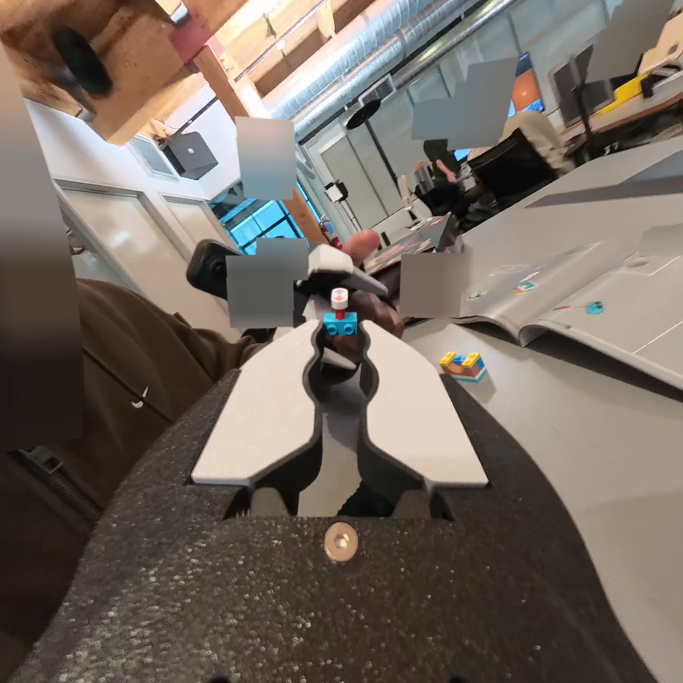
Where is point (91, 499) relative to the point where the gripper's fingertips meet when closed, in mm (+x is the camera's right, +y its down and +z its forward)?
(-184, 125, 67)

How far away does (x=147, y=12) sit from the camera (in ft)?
7.749

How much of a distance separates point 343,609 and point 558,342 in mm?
257

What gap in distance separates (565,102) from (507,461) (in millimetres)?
2348

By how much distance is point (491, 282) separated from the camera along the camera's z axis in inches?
15.27

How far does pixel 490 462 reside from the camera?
68mm

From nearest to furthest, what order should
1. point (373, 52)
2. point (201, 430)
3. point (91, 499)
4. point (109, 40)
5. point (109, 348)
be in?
point (201, 430), point (91, 499), point (109, 348), point (109, 40), point (373, 52)

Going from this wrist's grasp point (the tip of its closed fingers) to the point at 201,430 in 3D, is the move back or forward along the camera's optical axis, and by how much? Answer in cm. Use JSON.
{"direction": "back", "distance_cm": 7.1}

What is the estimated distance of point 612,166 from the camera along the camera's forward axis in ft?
1.752

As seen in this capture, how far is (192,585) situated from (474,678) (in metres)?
0.041

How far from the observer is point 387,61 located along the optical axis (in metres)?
4.154

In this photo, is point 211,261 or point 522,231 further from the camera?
point 522,231

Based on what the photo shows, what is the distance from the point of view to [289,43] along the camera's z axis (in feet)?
12.203

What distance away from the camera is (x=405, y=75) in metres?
4.932

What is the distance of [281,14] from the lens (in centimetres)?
323.9

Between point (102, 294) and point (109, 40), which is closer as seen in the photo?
point (102, 294)

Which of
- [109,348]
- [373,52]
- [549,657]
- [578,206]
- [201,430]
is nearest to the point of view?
[549,657]

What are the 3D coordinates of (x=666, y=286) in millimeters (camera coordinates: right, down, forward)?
(208, -35, 183)

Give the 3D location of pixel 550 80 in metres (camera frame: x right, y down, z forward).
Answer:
(1.154, -1.441, 1.582)

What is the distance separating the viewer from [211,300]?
10.569 ft

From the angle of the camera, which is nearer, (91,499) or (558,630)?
(558,630)

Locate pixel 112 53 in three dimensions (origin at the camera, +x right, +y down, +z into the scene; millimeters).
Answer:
(-1994, -2507, 2492)

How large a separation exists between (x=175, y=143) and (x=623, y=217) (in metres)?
4.623

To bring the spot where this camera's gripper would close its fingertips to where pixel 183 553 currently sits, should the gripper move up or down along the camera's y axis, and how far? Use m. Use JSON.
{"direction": "down", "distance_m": 0.044}

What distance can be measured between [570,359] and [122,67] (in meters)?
3.961

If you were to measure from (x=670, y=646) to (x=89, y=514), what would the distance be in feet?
1.017

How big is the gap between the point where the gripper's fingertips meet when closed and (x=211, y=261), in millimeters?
160
